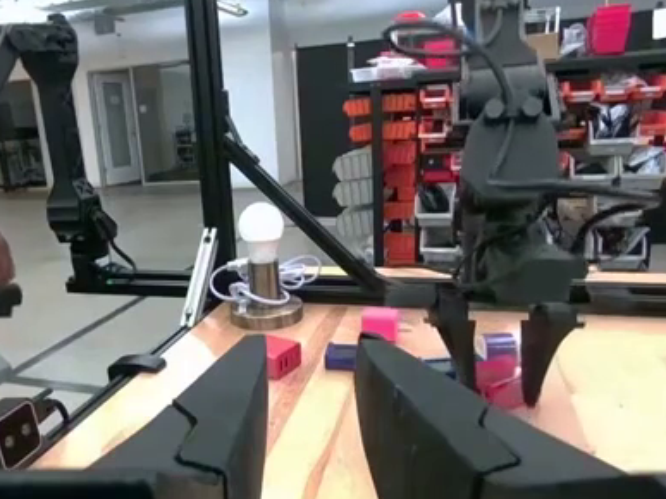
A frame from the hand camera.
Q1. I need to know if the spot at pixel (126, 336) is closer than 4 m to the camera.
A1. yes

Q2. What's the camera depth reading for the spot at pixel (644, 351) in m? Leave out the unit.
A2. 0.61

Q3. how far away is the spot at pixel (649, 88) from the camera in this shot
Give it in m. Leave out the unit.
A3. 2.09

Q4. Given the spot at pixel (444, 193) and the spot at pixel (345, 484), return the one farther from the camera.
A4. spot at pixel (444, 193)

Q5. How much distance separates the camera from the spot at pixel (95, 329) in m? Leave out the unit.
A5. 2.94

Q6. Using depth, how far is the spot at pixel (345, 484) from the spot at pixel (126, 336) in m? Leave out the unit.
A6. 2.68

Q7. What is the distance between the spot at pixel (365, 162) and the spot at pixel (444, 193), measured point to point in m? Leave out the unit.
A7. 0.42

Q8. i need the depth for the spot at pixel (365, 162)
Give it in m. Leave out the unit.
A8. 2.80

